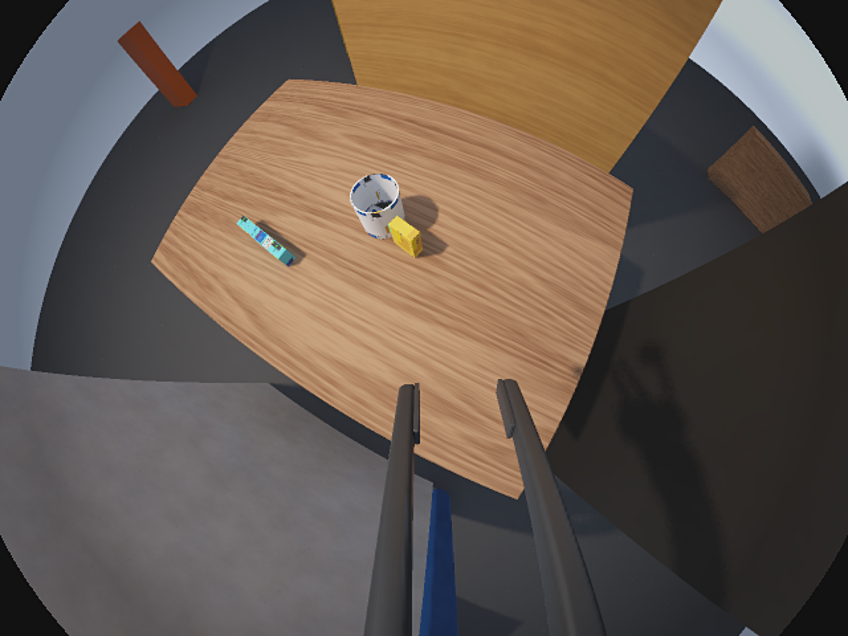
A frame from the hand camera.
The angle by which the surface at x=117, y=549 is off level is 90 deg.
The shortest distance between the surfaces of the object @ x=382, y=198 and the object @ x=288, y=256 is 0.11 meters.
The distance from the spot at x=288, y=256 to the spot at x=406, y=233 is 0.17 meters.
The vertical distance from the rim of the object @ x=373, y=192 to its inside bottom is 0.06 meters.
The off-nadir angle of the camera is 11 deg.
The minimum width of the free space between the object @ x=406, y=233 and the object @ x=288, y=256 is 0.14 meters.
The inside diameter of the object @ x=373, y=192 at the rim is 0.05 meters.
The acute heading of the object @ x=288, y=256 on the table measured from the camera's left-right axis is 36 deg.
